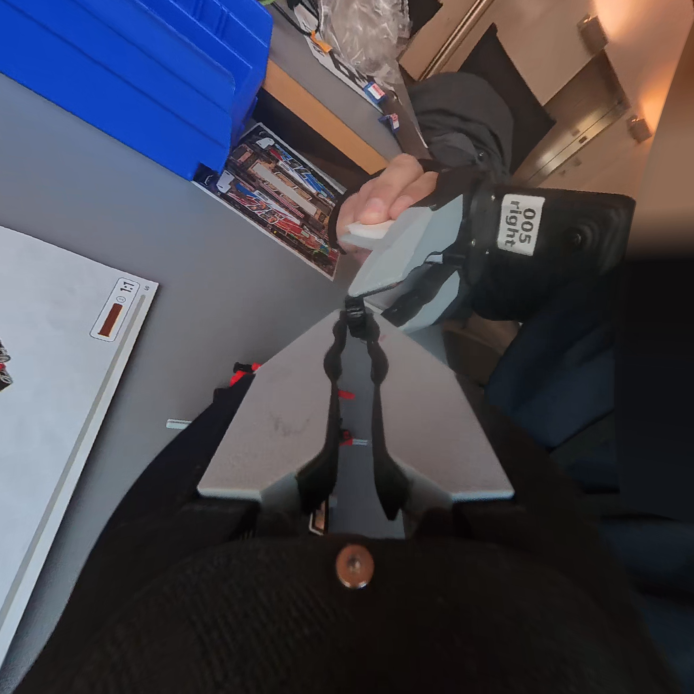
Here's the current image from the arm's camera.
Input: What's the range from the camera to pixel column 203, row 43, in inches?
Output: ~13.7 in
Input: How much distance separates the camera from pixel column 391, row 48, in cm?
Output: ~60.1 cm
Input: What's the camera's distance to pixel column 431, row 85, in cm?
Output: ~91.8 cm
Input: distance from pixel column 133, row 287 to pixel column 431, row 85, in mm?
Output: ~1089 mm
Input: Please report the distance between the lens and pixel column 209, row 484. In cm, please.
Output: ~6.7 cm
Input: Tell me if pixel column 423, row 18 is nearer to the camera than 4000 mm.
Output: yes
